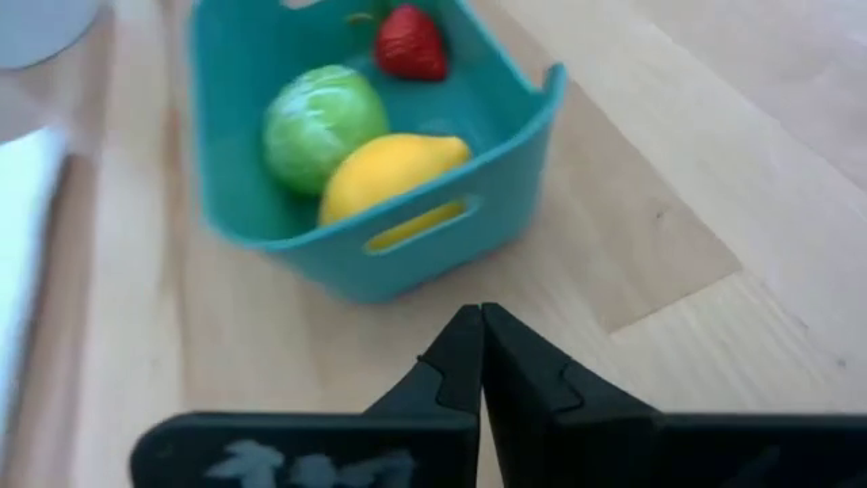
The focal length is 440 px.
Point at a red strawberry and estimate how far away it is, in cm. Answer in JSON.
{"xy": [411, 53], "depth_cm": 19.4}
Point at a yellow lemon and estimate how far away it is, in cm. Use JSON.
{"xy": [401, 160], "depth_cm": 13.6}
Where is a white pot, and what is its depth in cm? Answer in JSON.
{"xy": [44, 25], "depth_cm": 31.2}
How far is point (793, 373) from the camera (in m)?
0.119
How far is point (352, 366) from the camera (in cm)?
14.9
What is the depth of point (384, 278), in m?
0.137
